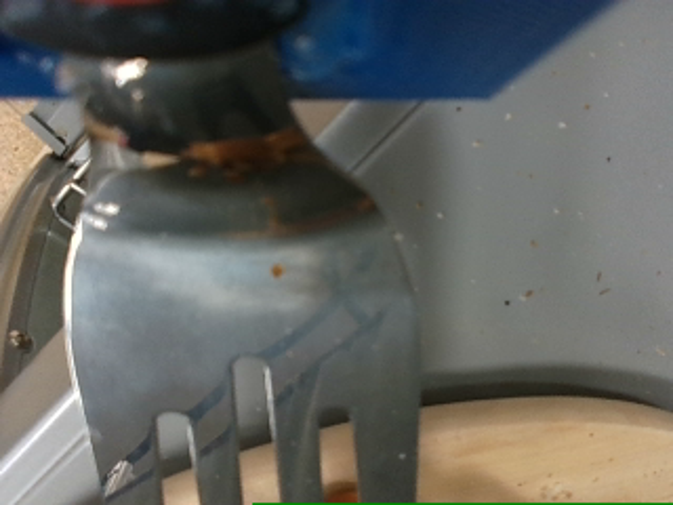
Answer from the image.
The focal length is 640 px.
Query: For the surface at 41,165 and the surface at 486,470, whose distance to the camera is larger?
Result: the surface at 41,165
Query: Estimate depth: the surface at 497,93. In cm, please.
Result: 11.8cm
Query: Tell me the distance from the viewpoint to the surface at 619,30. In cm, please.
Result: 11.5cm
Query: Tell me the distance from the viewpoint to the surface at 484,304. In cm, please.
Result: 13.9cm
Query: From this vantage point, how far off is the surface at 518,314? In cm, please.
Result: 14.1cm
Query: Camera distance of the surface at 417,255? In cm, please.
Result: 13.2cm
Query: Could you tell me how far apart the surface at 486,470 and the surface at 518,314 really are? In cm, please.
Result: 3.4cm
